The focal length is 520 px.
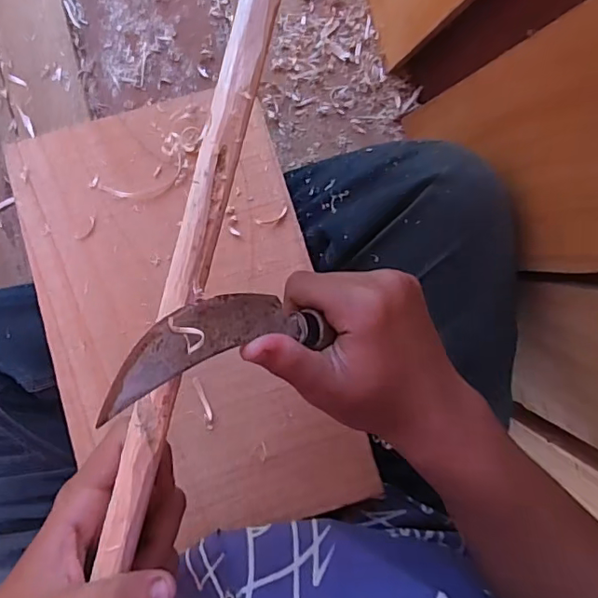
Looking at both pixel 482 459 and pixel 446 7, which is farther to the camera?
pixel 446 7

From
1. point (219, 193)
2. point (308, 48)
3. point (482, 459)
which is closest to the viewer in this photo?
point (219, 193)

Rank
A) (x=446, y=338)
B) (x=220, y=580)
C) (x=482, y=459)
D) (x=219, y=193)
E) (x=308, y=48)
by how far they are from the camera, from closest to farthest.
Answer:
(x=219, y=193) → (x=482, y=459) → (x=220, y=580) → (x=446, y=338) → (x=308, y=48)

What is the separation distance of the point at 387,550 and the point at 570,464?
19.9 centimetres

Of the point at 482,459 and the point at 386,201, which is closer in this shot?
the point at 482,459

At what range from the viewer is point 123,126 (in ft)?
1.268

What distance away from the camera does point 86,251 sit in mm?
379

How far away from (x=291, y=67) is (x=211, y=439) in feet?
1.334

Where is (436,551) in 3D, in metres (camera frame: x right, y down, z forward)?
(0.095, 0.177, 0.416)

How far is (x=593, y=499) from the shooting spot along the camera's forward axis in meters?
0.475

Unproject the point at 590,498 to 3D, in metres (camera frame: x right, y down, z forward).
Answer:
(0.231, 0.156, 0.479)

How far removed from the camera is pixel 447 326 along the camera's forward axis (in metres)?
0.418

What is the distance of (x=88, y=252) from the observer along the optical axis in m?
0.379

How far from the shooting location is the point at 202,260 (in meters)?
0.214

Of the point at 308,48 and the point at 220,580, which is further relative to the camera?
the point at 308,48

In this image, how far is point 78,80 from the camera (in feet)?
1.751

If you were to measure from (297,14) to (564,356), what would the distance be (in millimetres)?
434

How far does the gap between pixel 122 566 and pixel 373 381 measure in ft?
0.457

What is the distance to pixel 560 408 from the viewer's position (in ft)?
1.593

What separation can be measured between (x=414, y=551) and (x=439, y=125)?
0.360 metres

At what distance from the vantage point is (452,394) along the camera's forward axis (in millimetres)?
298

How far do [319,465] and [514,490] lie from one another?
0.140 metres

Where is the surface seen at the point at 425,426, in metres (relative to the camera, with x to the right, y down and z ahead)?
(0.061, 0.062, 0.283)
